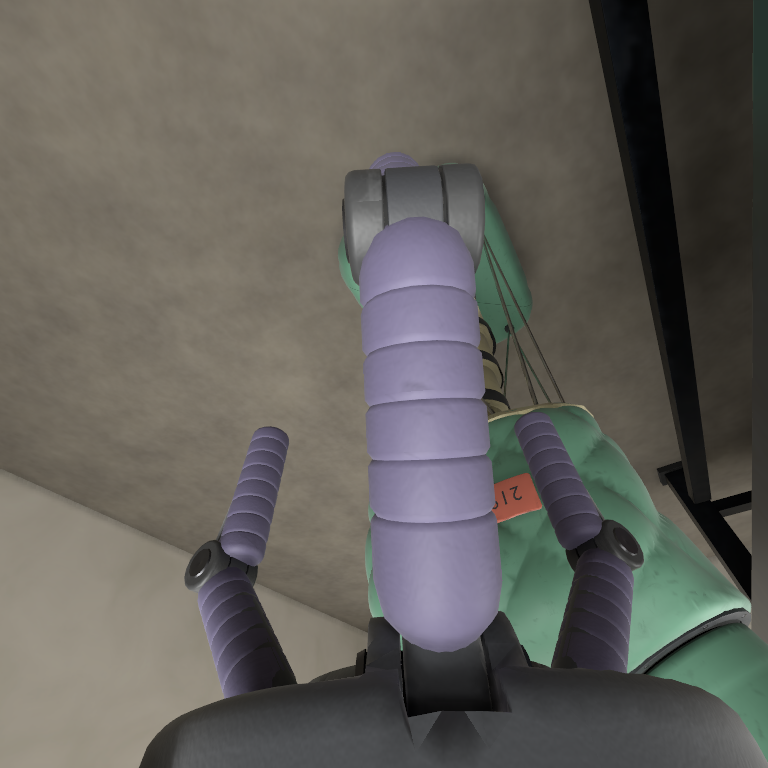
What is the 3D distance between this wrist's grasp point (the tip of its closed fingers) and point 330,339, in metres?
1.300

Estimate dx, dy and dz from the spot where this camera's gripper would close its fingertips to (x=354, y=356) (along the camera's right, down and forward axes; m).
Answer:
(-0.117, -0.099, 1.329)

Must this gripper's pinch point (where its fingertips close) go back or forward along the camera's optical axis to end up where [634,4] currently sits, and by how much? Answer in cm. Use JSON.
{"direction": "forward", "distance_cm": 54.7}

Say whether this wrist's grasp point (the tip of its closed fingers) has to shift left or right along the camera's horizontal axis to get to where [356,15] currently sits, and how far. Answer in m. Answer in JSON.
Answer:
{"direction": "left", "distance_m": 0.065}

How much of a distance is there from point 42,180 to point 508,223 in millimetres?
1294

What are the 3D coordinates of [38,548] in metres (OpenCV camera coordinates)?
(-1.639, 0.780, 1.832)

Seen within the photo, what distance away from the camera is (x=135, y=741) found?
183.3 centimetres

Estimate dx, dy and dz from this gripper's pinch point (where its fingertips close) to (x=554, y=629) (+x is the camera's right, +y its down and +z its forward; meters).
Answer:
(0.146, 0.223, 0.213)

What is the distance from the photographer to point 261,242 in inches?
45.85

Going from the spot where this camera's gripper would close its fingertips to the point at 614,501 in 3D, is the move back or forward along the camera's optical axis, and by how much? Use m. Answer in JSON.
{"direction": "forward", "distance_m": 0.239}

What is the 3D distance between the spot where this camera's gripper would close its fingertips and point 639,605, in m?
0.347

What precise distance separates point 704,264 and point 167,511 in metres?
2.637

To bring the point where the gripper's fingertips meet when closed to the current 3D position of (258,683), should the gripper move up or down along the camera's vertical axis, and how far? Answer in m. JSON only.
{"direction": "down", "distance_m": 0.066}

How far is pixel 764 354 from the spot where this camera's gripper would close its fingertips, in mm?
455

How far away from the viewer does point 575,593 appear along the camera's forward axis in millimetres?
97

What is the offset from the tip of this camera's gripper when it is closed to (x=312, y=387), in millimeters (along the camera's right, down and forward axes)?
(-293, 19, 1427)

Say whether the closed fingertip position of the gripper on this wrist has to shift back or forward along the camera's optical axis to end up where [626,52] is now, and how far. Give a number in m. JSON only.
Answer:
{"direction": "forward", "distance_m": 0.590}

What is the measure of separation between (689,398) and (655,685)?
65.27 inches

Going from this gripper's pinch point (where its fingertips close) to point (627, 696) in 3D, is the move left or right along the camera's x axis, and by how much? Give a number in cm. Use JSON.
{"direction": "right", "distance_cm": 1.7}

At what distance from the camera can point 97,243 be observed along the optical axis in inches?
45.36
